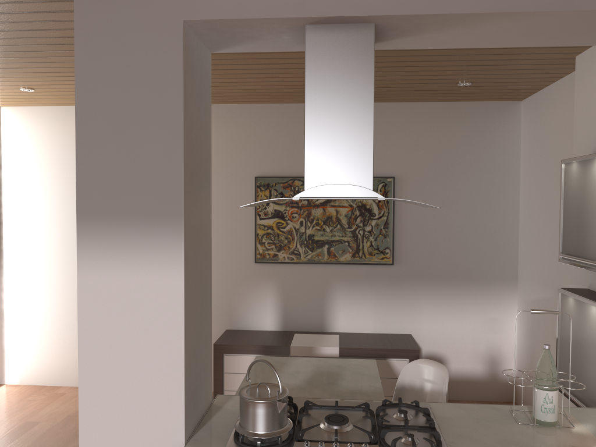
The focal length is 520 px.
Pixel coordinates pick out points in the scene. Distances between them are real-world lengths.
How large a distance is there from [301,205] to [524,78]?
2.10 metres

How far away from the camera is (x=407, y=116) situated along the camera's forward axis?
4649 millimetres

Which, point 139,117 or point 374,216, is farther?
point 374,216

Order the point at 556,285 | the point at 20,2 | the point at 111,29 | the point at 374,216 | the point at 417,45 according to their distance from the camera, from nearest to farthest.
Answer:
the point at 111,29 → the point at 417,45 → the point at 20,2 → the point at 556,285 → the point at 374,216

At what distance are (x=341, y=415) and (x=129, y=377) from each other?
84cm

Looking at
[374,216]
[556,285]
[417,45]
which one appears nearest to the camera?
[417,45]

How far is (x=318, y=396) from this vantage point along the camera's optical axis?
2.76 metres

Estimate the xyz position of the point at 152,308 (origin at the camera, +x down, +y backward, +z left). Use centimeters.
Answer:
(31, -187, 53)

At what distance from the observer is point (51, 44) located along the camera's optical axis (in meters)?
2.99

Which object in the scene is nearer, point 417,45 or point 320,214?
point 417,45

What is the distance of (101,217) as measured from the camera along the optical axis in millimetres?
1871

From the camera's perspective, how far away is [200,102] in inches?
80.8

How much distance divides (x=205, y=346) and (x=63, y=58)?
222 centimetres

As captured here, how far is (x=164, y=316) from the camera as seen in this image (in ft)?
6.12

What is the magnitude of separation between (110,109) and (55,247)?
358cm

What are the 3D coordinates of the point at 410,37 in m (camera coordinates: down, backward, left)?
(-0.72, -2.00, -0.44)

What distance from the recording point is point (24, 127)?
494 centimetres

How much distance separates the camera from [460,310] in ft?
15.3

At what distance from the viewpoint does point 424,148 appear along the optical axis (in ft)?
15.2

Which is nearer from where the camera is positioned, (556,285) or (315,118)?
(315,118)

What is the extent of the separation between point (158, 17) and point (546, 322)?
3.57 m

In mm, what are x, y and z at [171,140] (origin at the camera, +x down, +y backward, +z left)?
(-295, -1839, 451)

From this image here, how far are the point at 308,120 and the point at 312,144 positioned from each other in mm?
88
